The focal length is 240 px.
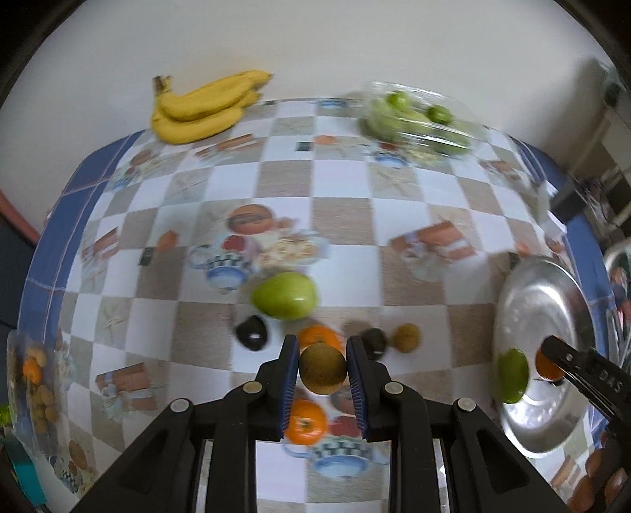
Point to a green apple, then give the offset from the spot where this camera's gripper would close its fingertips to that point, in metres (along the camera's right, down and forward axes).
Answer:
(284, 295), offset (-0.026, -0.022, 0.049)

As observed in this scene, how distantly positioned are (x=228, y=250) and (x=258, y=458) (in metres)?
0.197

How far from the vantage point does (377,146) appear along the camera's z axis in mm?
290

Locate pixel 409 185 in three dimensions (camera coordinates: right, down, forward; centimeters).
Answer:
(10.8, -11.1, 26.3)

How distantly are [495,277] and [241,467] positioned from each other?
281mm

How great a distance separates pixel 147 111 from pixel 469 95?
2.111 ft

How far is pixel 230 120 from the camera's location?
0.298 meters

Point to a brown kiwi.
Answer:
(323, 369)

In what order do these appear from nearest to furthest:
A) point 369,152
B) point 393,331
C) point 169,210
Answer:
point 393,331, point 169,210, point 369,152

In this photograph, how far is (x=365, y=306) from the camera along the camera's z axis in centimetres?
21.0

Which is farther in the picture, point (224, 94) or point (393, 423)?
point (224, 94)

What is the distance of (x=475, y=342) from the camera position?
0.637ft

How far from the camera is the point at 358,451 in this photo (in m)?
0.160

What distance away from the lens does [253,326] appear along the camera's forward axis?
18.2cm

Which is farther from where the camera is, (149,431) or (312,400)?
(312,400)

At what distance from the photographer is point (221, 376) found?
18.5 cm

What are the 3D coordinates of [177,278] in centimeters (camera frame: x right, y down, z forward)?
(-14.6, 0.1, 21.9)

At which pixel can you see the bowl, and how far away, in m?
(528,299), 0.206 m

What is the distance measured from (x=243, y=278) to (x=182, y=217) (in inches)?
4.69

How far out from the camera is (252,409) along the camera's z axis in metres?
0.068
